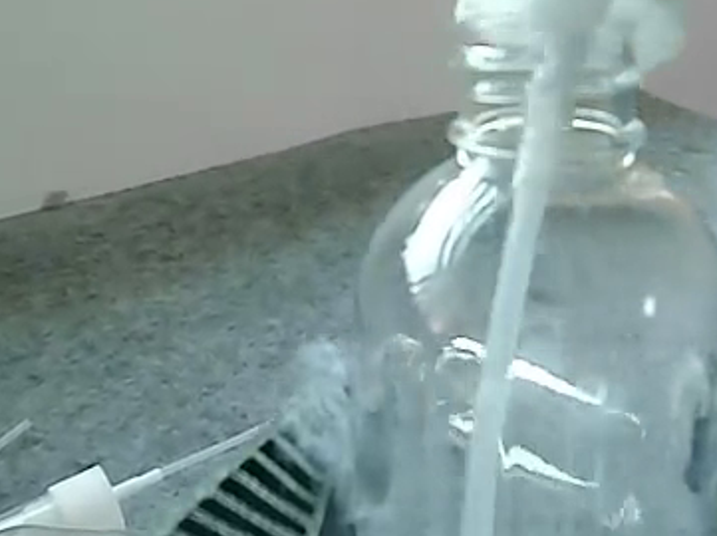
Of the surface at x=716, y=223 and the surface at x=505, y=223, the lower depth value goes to the surface at x=505, y=223.
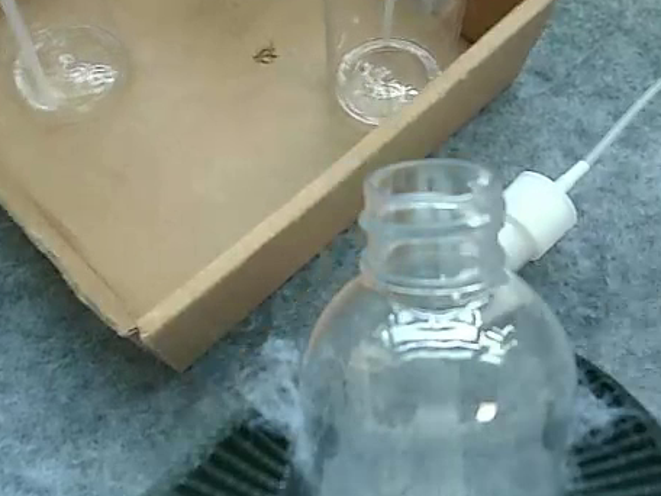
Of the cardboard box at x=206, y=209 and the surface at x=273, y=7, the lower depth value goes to the cardboard box at x=206, y=209.
